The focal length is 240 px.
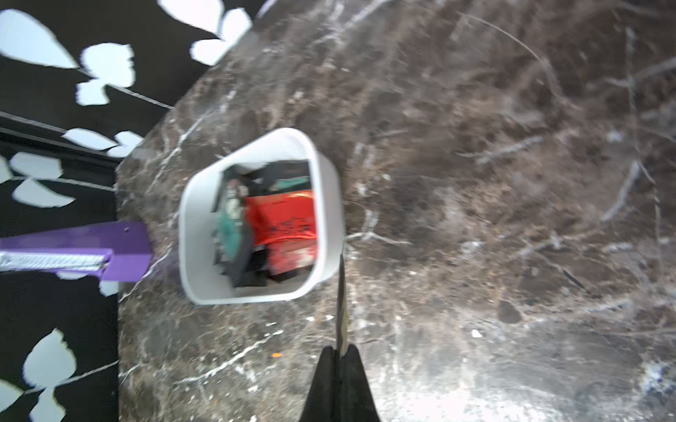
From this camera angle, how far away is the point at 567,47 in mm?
190

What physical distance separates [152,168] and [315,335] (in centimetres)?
53.9

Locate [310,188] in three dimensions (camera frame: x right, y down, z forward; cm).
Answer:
(-3.2, -2.4, 27.8)

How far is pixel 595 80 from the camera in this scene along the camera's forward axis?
18.0 cm

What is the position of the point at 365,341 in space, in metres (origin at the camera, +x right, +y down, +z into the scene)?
(0.029, 0.129, 0.250)

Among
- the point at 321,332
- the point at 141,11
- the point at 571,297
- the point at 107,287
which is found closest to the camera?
the point at 571,297

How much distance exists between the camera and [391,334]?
236mm

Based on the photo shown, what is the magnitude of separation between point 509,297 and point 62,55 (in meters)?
0.73

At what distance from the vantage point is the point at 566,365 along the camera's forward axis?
0.17 m

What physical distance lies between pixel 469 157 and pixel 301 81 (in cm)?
23.8

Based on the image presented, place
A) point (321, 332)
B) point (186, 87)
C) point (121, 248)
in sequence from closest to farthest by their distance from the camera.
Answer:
point (321, 332) → point (121, 248) → point (186, 87)

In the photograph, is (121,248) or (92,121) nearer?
(121,248)

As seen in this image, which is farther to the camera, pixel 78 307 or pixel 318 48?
pixel 78 307

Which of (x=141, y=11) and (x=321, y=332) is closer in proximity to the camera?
(x=321, y=332)

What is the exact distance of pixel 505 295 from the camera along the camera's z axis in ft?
0.64

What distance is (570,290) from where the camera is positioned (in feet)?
0.57

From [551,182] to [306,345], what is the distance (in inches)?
11.30

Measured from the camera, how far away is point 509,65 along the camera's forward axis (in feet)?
0.69

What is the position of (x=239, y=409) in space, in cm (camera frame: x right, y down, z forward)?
(-14.3, 26.9, 33.9)

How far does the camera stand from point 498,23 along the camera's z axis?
0.22 meters

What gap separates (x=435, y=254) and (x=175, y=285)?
483 mm

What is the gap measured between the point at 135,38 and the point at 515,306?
64.2 cm

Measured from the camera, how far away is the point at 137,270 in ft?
1.69
